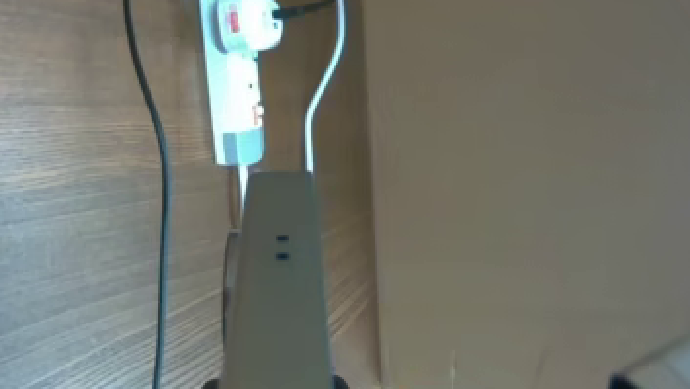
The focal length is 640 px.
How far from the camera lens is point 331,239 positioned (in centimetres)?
80.3

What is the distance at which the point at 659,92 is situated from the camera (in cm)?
80.6

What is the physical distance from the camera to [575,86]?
83.6 centimetres

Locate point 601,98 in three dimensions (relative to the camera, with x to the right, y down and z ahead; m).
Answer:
(0.317, -0.120, 0.828)

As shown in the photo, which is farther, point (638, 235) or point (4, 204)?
point (638, 235)

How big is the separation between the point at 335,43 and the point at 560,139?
316 millimetres

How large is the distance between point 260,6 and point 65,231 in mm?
247

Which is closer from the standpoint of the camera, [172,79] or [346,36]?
[172,79]

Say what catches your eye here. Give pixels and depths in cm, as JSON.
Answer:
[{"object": "round white plug", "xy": [243, 24], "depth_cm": 51.0}, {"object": "brown cardboard wall", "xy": [587, 88], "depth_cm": 83.1}]

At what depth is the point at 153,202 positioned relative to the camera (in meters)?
0.48

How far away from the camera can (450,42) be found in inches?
34.50

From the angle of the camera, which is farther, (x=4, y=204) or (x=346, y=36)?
(x=346, y=36)

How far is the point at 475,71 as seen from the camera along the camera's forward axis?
872mm

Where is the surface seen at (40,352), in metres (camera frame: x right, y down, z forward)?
(-0.189, 0.098, 0.375)

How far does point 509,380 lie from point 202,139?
1.969 ft

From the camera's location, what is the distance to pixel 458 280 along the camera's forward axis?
922 mm

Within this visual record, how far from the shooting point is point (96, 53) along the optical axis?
42.1 centimetres

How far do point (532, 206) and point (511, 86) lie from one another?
6.33 inches
